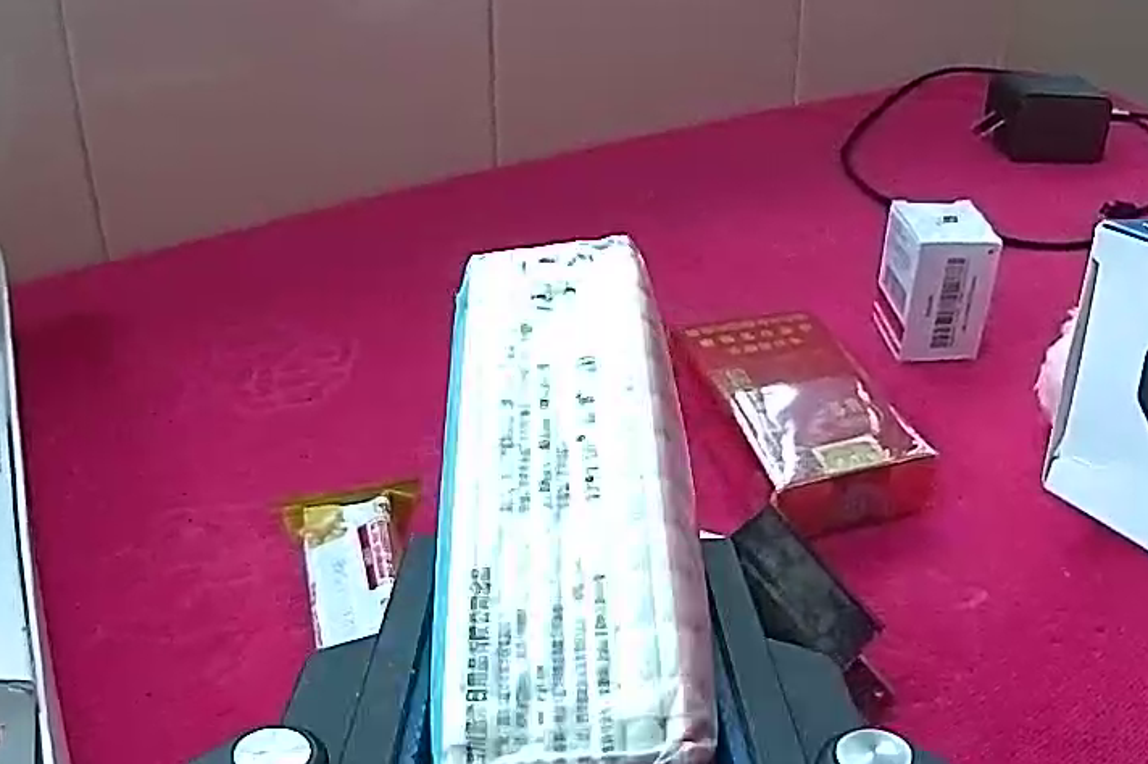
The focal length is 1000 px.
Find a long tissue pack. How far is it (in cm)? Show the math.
Position in the image: (566, 523)
Edge pixels: (438, 593), (700, 568)
Size in pixels = √((700 - 438)² + (593 - 568)²) = 263 px
Actual size ≈ 2.6 cm
Depth = focal length · actual size / size in pixels = 1000 · 2.6 / 263 = 9.9 cm
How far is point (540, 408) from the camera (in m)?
0.111
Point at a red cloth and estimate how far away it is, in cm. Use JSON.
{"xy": [1074, 679], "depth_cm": 22.3}
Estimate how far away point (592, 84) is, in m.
0.512
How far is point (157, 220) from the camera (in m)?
0.428
